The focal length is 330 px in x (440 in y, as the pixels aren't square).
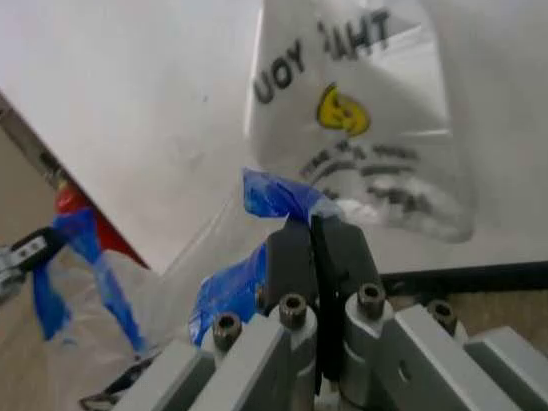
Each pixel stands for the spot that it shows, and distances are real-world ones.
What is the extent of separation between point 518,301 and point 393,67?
42.4 cm

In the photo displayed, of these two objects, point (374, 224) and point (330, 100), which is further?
point (374, 224)

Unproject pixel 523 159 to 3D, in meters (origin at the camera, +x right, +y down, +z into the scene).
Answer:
(0.344, -0.047, 0.445)

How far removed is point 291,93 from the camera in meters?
0.477

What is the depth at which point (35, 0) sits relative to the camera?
1.925 feet

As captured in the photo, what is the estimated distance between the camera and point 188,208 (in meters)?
0.790

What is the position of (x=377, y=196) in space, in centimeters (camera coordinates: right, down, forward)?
(16.7, -1.1, 52.5)

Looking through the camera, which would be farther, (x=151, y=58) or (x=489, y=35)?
(x=151, y=58)

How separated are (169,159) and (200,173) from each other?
0.075 meters

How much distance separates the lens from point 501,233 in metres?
0.523

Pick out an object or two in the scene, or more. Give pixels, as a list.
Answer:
- blue strip (107, 274)

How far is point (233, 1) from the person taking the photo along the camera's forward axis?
1.524 ft

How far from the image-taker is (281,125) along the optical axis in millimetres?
497

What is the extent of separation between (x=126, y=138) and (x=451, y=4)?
638mm

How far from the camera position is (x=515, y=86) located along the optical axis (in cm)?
39.9

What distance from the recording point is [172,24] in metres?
0.520

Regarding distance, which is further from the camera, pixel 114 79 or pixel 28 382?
pixel 28 382

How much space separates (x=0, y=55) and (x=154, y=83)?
405 millimetres
